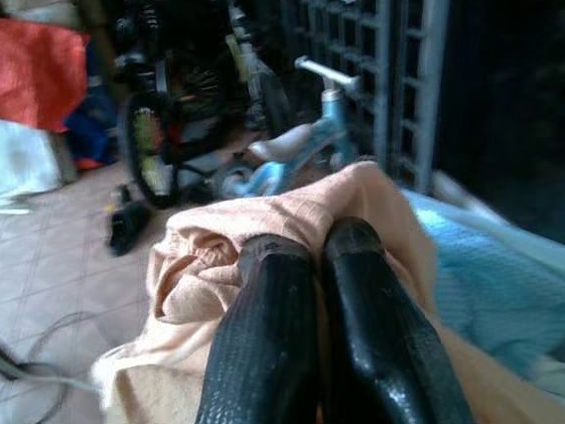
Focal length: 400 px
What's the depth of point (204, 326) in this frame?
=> Somewhere near 0.124 meters.
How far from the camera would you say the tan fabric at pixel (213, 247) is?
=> 0.124 meters.
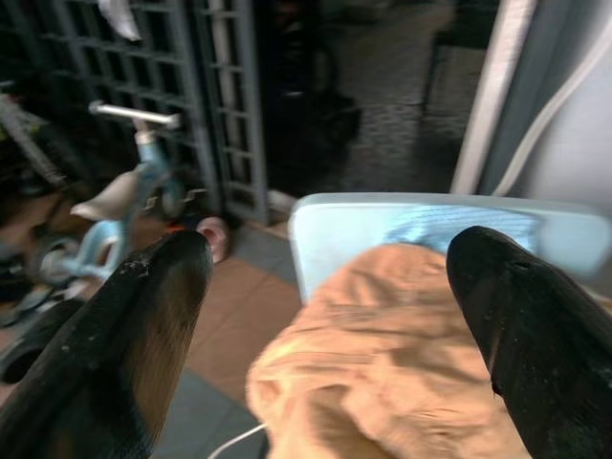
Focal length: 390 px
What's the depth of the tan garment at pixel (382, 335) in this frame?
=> Somewhere near 0.311 meters.
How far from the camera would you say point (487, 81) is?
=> 0.798 meters.
